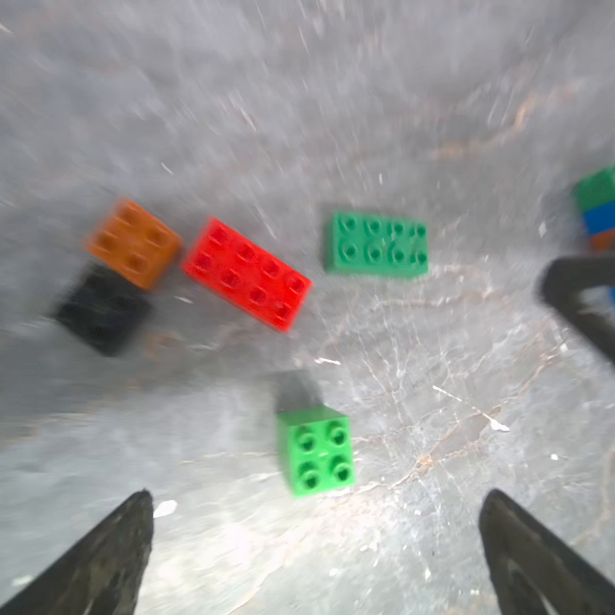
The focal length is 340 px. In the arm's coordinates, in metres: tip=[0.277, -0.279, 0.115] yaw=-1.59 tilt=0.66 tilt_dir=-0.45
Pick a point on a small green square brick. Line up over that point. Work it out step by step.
Small green square brick: at (315, 450)
Spot straight below the gripper: (255, 427)
Offset right in the image: about 0.023 m
Offset up in the image: about -0.004 m
Image right, in the arm's axes = (cos(yaw), sin(yaw)) = (cos(-1.59), sin(-1.59)) = (-0.019, -1.000)
Image up, in the arm's axes = (-sin(yaw), cos(yaw)) = (1.000, -0.019)
Move = offset right * image right + offset up * image up = 0.023 * (-0.019, -1.000) + (-0.004) * (1.000, -0.019) = (-0.004, -0.023) m
New position = tip + move = (0.277, -0.279) + (-0.004, -0.023) = (0.273, -0.302) m
Length of the move = sqrt((-0.004)^2 + (-0.023)^2) = 0.023 m
Lined up before the move (within 0.02 m)? 0.023 >= 0.02, so no
